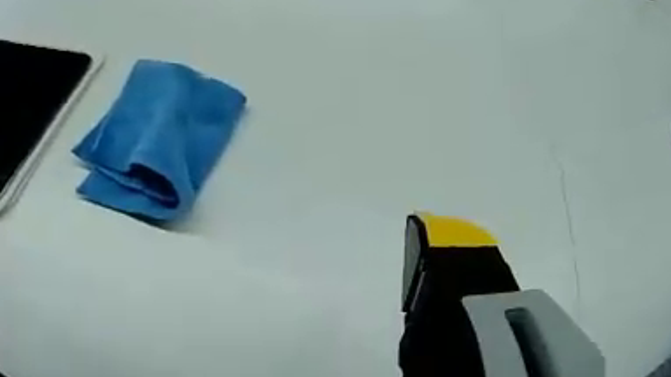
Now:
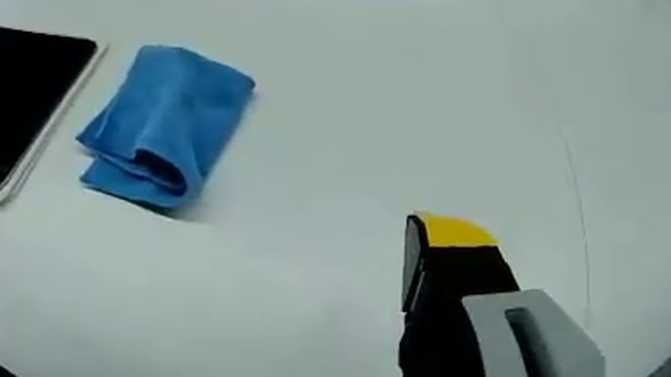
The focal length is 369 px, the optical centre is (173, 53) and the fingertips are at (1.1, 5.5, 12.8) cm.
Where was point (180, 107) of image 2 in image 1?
[174, 123]
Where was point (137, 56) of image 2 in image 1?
[132, 71]
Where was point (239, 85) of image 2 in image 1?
[231, 101]
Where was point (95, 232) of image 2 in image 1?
[91, 242]
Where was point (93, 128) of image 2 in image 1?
[89, 141]
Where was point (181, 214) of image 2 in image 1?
[174, 226]
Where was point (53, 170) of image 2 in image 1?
[50, 182]
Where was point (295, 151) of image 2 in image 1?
[286, 165]
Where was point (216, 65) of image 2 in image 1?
[210, 82]
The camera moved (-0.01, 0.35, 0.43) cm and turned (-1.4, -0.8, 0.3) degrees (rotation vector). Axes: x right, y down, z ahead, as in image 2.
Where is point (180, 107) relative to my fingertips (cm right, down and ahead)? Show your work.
Match in image 1: (174, 123)
Lens distortion: small
Without the rotation = (174, 123) rotated by (1.4, 0.8, -0.3) degrees = (179, 114)
Disparity in y = 114 - 107 = 7 px, too small to triangulate
Depth ≈ 21.6 cm
Right of the camera = (x - centre x) × depth / focal length = (180 - 173) × 21.6 / 369 = 0.4 cm
Down from the camera = (y - centre y) × depth / focal length = (107 - 53) × 21.6 / 369 = 3.2 cm
From the fingertips = (right, down, depth) - fingertips = (0.4, 3.2, 21.6) - (1.1, 5.5, 12.8) = (-0.7, -2.3, 8.8) cm
Is that point where the fingertips would close? no
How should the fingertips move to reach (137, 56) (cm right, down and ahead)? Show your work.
Match in image 1: (132, 71)
Lens distortion: small
Without the rotation = (132, 71) rotated by (1.4, 0.8, -0.3) degrees = (137, 62)
Disparity in y = 62 - 56 = 6 px, too small to triangulate
Depth ≈ 26.8 cm
Right of the camera = (x - centre x) × depth / focal length = (137 - 173) × 26.8 / 369 = -2.6 cm
Down from the camera = (y - centre y) × depth / focal length = (56 - 53) × 26.8 / 369 = 0.2 cm
From the fingertips = (right, down, depth) - fingertips = (-2.6, 0.2, 26.8) - (1.1, 5.5, 12.8) = (-3.7, -5.3, 14.0) cm
Is that point where the fingertips would close? no
